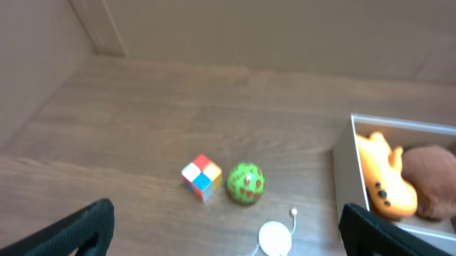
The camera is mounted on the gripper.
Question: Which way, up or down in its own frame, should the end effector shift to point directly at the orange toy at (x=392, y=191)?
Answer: For pointing at the orange toy at (x=392, y=191), the required vertical shift in the tool frame is down.

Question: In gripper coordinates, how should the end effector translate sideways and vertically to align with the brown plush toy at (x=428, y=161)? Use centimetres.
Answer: To center the brown plush toy at (x=428, y=161) on the tool axis, the gripper moves 32 centimetres right and 14 centimetres down.

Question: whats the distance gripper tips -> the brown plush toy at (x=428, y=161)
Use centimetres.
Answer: Close to 43 centimetres.

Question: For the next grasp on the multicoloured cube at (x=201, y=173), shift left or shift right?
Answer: That's left.

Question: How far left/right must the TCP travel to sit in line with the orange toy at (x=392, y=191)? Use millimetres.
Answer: Maybe 257 millimetres right.

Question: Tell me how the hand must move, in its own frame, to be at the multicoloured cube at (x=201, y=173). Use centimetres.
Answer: Move 5 centimetres left, 17 centimetres down and 25 centimetres forward.

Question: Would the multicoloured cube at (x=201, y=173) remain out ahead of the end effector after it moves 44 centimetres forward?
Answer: No.

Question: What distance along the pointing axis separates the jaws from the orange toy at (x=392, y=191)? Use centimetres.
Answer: 21 centimetres along the approach axis.

